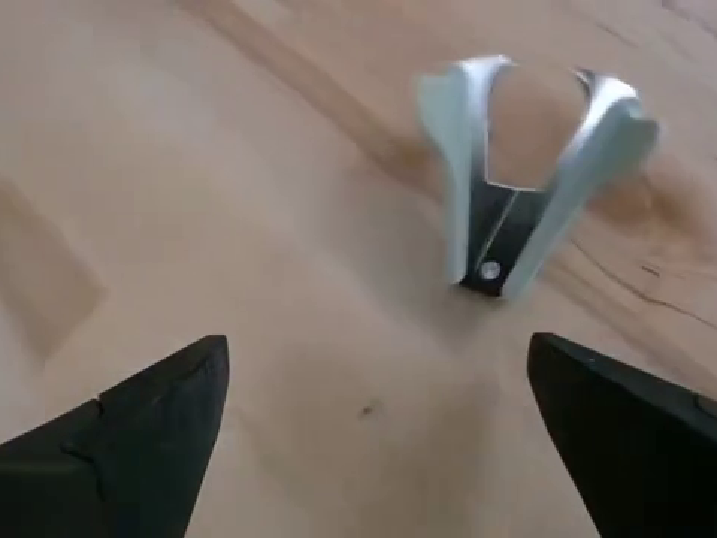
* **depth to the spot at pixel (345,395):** 136 millimeters
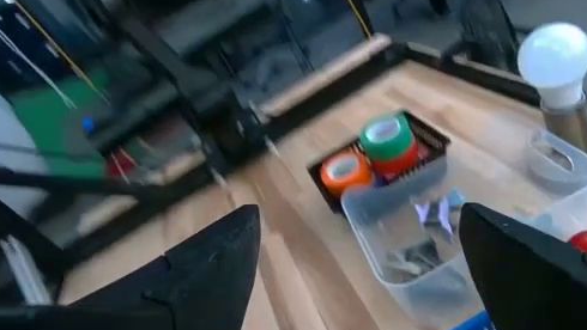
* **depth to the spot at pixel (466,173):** 447 millimeters
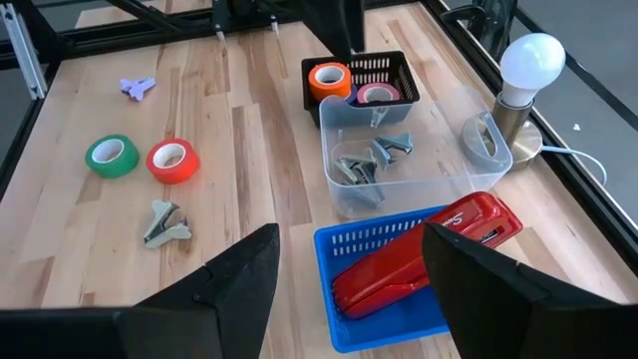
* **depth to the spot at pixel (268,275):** 91 millimeters
